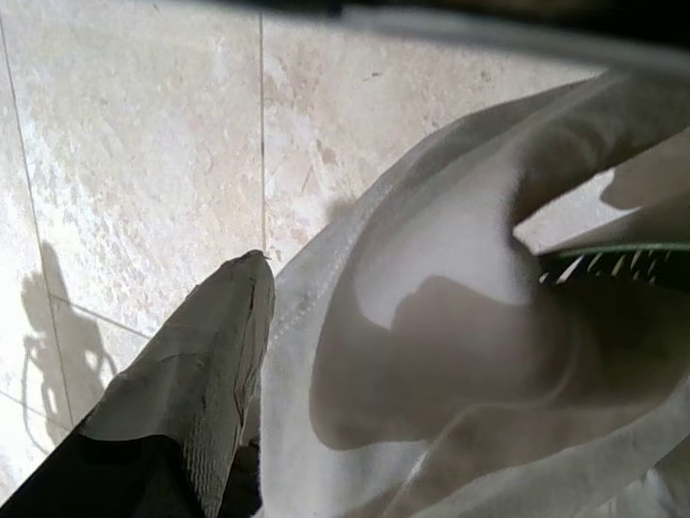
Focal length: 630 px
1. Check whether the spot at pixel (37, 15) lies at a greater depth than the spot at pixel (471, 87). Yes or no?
Yes
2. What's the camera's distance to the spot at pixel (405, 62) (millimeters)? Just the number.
429
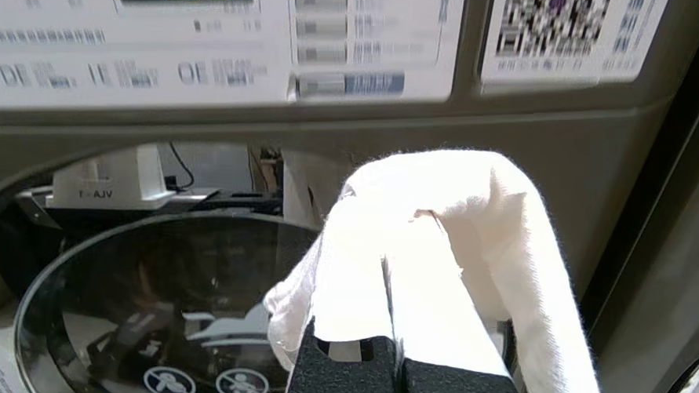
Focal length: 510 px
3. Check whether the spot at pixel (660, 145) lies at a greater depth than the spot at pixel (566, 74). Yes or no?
Yes
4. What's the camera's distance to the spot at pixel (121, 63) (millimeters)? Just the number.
291
